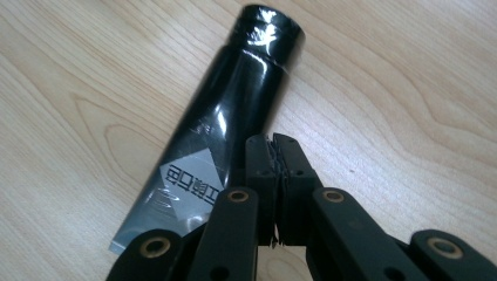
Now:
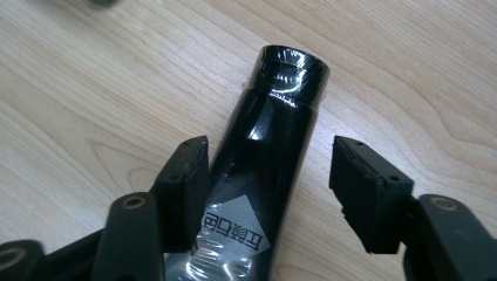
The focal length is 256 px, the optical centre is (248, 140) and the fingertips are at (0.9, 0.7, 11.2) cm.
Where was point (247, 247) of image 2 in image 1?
[206, 203]
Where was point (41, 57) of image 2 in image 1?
[40, 16]
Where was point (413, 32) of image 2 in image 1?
[401, 14]
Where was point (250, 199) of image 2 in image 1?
[212, 153]
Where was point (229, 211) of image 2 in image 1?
[191, 164]
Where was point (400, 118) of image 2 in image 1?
[381, 97]
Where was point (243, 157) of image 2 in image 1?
[209, 111]
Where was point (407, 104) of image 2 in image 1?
[389, 84]
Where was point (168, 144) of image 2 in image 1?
[146, 104]
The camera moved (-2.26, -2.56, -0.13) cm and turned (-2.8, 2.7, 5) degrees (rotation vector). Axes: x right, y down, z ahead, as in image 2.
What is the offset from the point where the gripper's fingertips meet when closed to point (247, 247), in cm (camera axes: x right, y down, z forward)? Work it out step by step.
Match in image 1: (206, 203)
Lens distortion: small
With the camera's turn undone = (206, 203) rotated by (2.8, -2.7, -5) degrees = (199, 194)
Parallax in y = 194 - 247 = -53 px
Pixels from centre = 194 - 140 = 54 px
Depth = (focal length * move down - pixels from centre * move ahead) / parallax = (256 * (-2.56) - 54 * (-0.13)) / (-53) = (-655.36 - (-7.02)) / (-53) = -648.34 / (-53) = 12.2 cm
Right of the camera = (x - centre x) * depth / focal length = (247 - 248) * 12.2 / 256 = 0.0 cm
Down from the camera = (y - centre y) * depth / focal length = (247 - 140) * 12.2 / 256 = 5.1 cm
Offset = (right, down, depth) - fingertips = (0.0, 5.1, 12.2) - (0.9, 0.7, 11.2) = (-0.9, 4.4, 1.0) cm
Between the fingers? no
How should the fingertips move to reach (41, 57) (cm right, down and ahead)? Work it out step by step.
Match in image 1: (40, 16)
Lens distortion: small
With the camera's turn undone = (40, 16) rotated by (2.8, -2.7, -5) degrees = (2, 15)
Parallax in y = 15 - 57 = -42 px
Pixels from centre = 15 - 140 = -125 px
Depth = (focal length * move down - pixels from centre * move ahead) / parallax = (256 * (-2.56) - (-125) * (-0.13)) / (-42) = (-655.36 - 16.25) / (-42) = -671.61 / (-42) = 16.0 cm
Right of the camera: about -13.1 cm
Down from the camera: about -5.2 cm
Offset = (right, down, depth) - fingertips = (-13.1, -5.2, 16.0) - (0.9, 0.7, 11.2) = (-14.0, -5.9, 4.8) cm
Between the fingers? no
